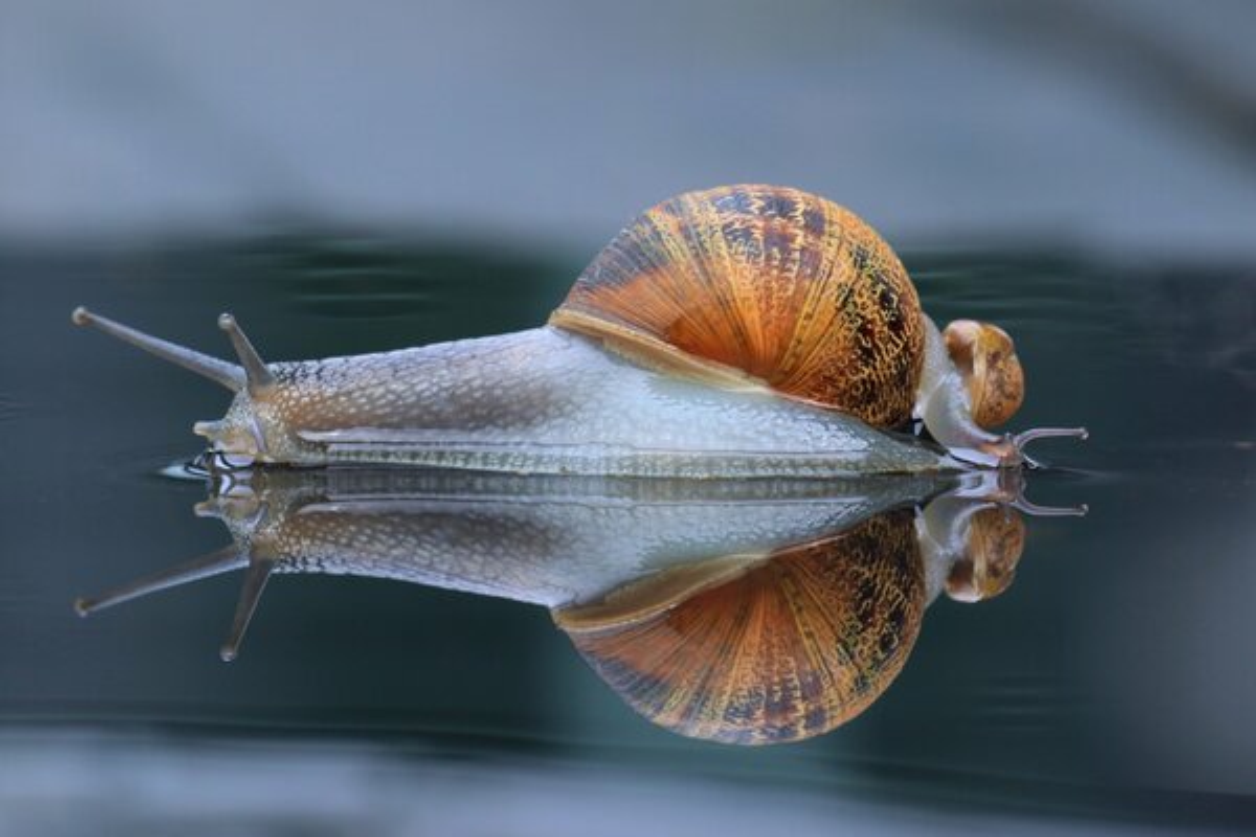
Prompt: wondering how long the snail at (660, 363) is
Response: 0.077 metres

Prompt: camera to the snail at (660, 363) distance pls
Response: 0.298 metres

